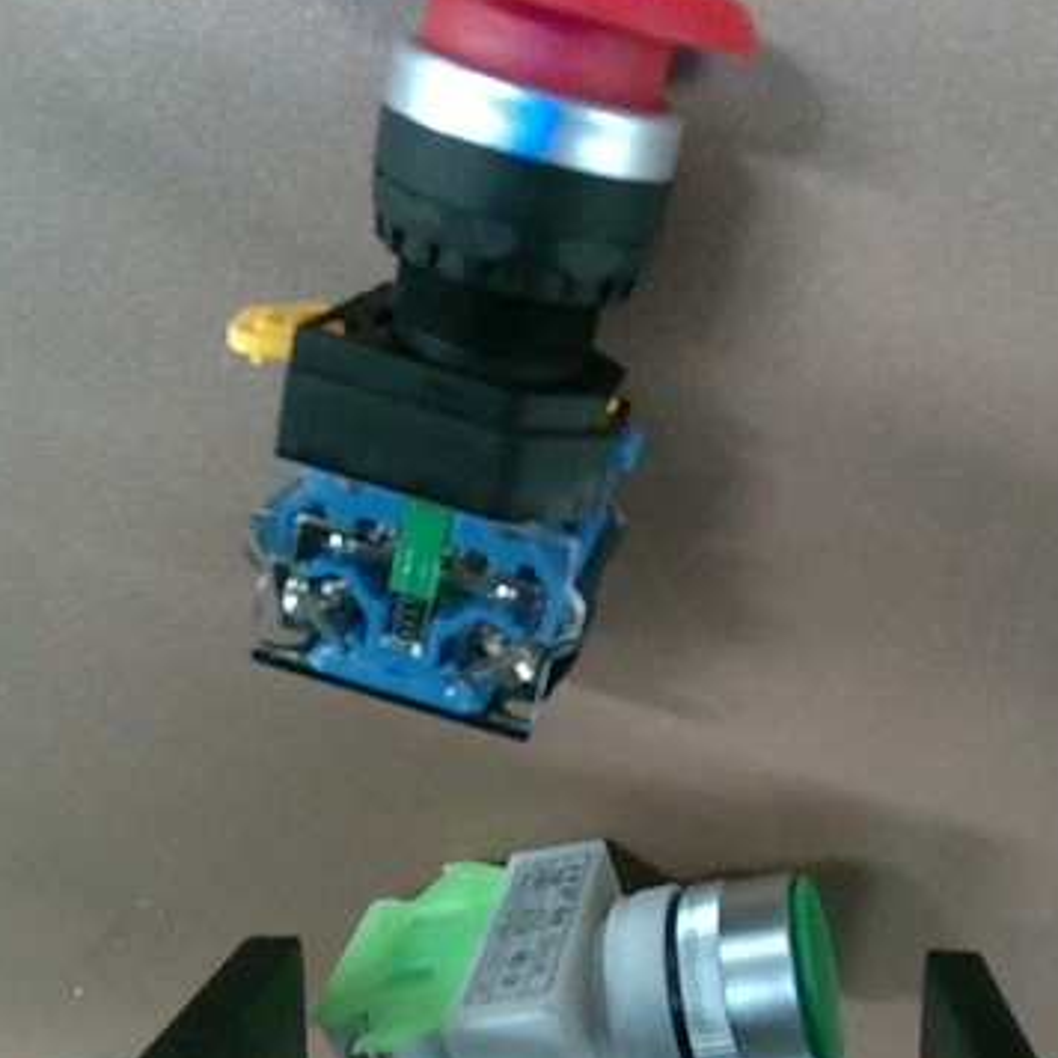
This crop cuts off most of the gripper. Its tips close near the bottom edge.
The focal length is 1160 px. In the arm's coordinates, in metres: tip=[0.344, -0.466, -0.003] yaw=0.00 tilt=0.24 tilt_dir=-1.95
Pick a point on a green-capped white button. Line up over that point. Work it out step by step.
Green-capped white button: pixel (592, 1017)
Where the gripper would land: (614, 1024)
Error right in the image ≈ 0.002 m
Error up in the image ≈ 0.021 m
Image right, in the arm's axes = (cos(yaw), sin(yaw)) = (cos(0.00), sin(0.00)) = (1.000, 0.000)
Image up, in the arm's axes = (-sin(yaw), cos(yaw)) = (0.000, 1.000)
Move = error right * image right + error up * image up = 0.002 * (1.000, 0.000) + 0.021 * (0.000, 1.000) = (0.002, 0.021) m
Target = tip + move = (0.344, -0.466) + (0.002, 0.021) = (0.346, -0.445) m
Length of the move = sqrt(0.002^2 + 0.021^2) = 0.021 m
Lined up already (within 0.02 m)? 0.021 >= 0.02, so no
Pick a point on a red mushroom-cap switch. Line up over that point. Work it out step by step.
Red mushroom-cap switch: pixel (474, 384)
Where the gripper would land: (614, 1024)
Error right in the image ≈ -0.006 m
Error up in the image ≈ 0.094 m
Image right, in the arm's axes = (cos(yaw), sin(yaw)) = (cos(0.00), sin(0.00)) = (1.000, 0.000)
Image up, in the arm's axes = (-sin(yaw), cos(yaw)) = (0.000, 1.000)
Move = error right * image right + error up * image up = -0.006 * (1.000, 0.000) + 0.094 * (0.000, 1.000) = (-0.006, 0.094) m
Target = tip + move = (0.344, -0.466) + (-0.006, 0.094) = (0.338, -0.372) m
Length of the move = sqrt((-0.006)^2 + 0.094^2) = 0.094 m
Lined up already (within 0.02 m)? 0.094 >= 0.02, so no
